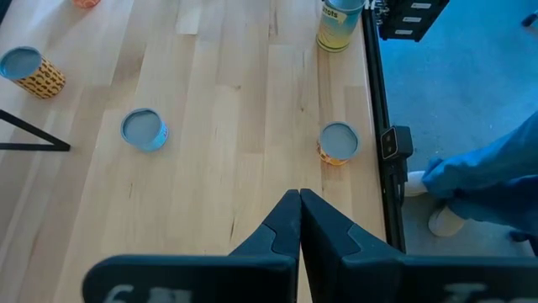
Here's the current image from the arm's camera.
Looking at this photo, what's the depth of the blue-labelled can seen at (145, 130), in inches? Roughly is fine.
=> Approximately 17 in
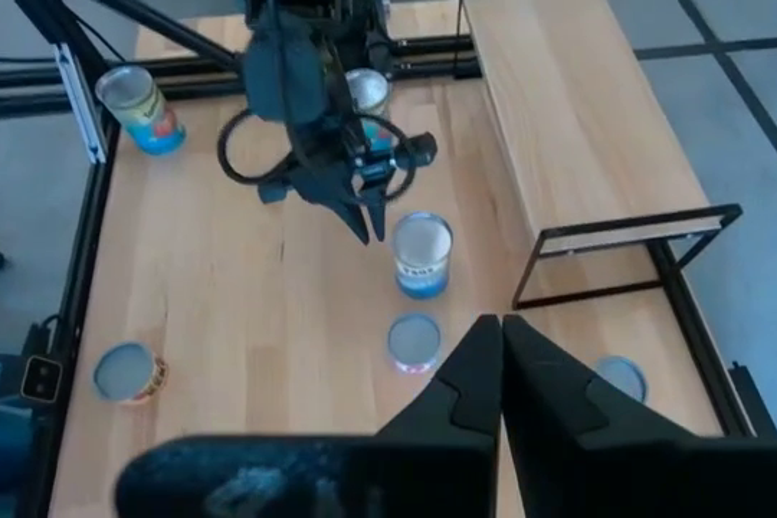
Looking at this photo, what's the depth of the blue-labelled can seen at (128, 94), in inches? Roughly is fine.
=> Approximately 23 in
